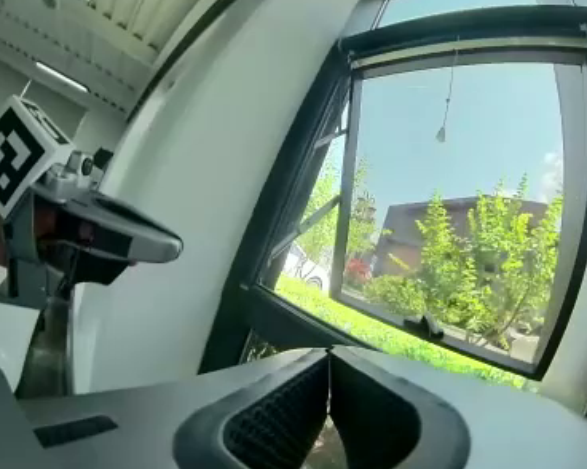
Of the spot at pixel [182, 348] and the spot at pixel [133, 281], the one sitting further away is the spot at pixel [182, 348].
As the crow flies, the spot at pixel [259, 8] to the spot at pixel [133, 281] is 670 millimetres.
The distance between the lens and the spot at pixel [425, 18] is 441 millimetres.
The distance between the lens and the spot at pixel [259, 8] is 462 millimetres.
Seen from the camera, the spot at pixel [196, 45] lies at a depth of 1770 millimetres.
